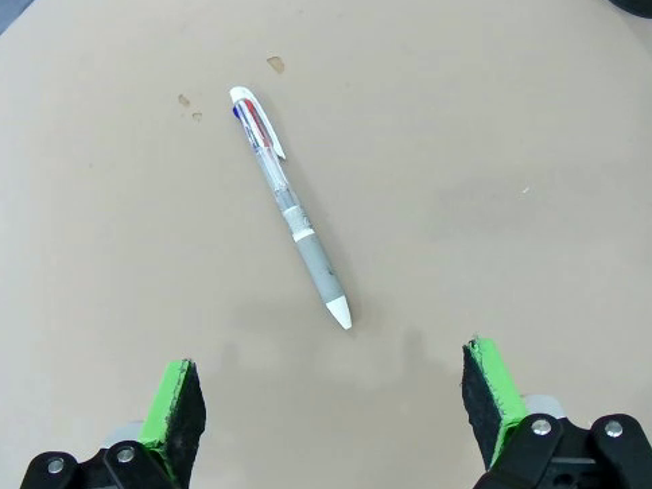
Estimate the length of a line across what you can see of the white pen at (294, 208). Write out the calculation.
Actual size: about 14.2 cm
Edge pixels: (238, 86), (349, 327)
Apparent size = sqrt((349 - 238)^2 + (327 - 86)^2) = 265 px
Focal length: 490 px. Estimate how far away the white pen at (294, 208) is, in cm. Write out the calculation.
Distance = focal length * actual size / apparent size = 490 * 14.2 / 265 = 26.3 cm
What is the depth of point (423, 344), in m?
0.24
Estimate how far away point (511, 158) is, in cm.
23.8
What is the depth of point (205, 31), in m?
0.28
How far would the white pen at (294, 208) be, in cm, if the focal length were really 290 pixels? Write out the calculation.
Distance = focal length * actual size / apparent size = 290 * 14.2 / 265 = 15.5 cm
